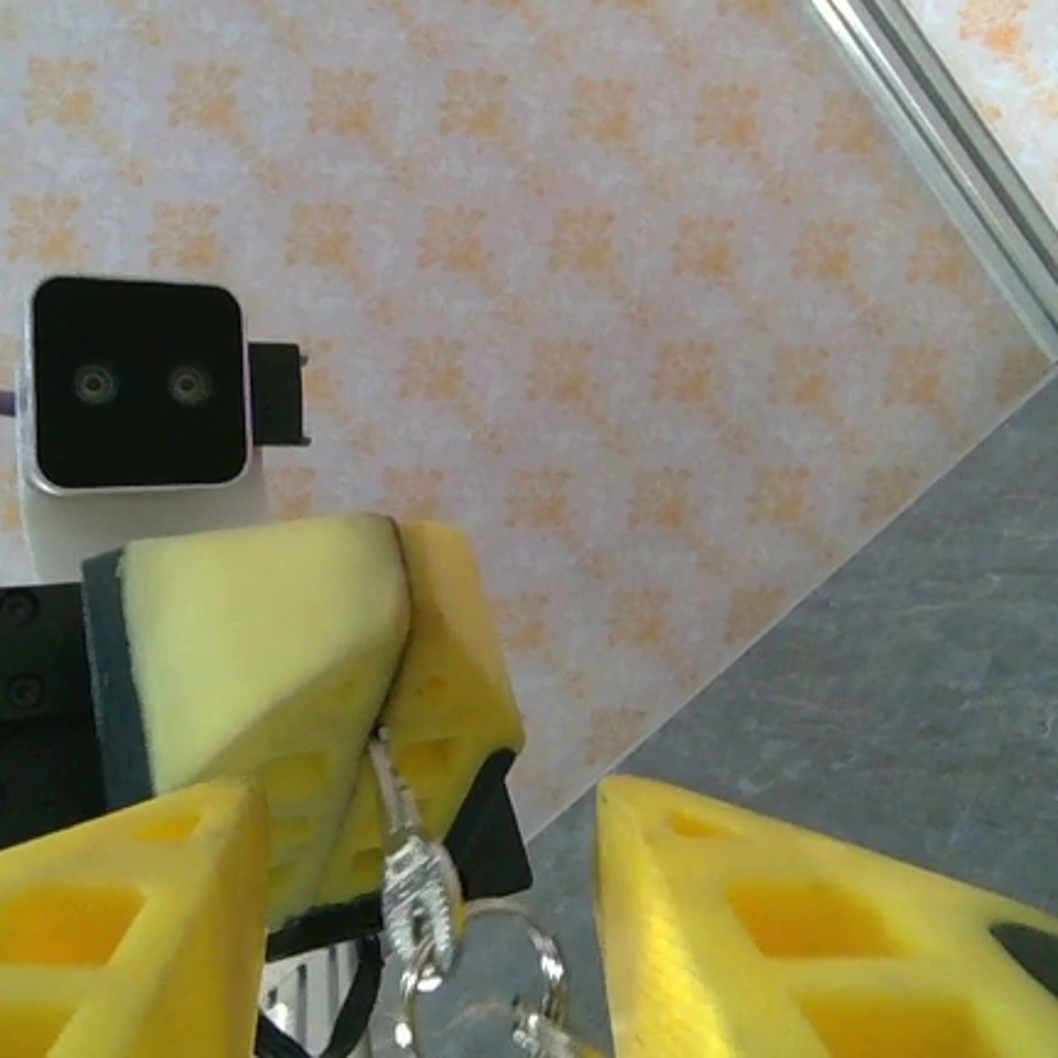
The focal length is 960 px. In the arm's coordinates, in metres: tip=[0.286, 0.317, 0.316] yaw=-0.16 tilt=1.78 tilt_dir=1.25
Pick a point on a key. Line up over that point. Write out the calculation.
Key: pixel (398, 823)
Where the gripper would land: below the picture
Gap right in the picture ≈ -0.012 m
Gap up in the picture ≈ 0.021 m
Picture right, in the arm's axes = (cos(yaw), sin(yaw)) = (cos(-0.16), sin(-0.16)) = (0.987, -0.159)
Picture up, in the arm's axes = (-sin(yaw), cos(yaw)) = (0.159, 0.987)
Move = gap right × picture right + gap up × picture up = -0.012 × (0.987, -0.159) + 0.021 × (0.159, 0.987) = (-0.009, 0.023) m
Goal = tip + move = (0.286, 0.317) + (-0.009, 0.023) = (0.277, 0.340) m
Length of the move = √((-0.009)² + 0.023²) = 0.025 m
Already lined up (within 0.02 m)? 0.025 ≥ 0.02, so no
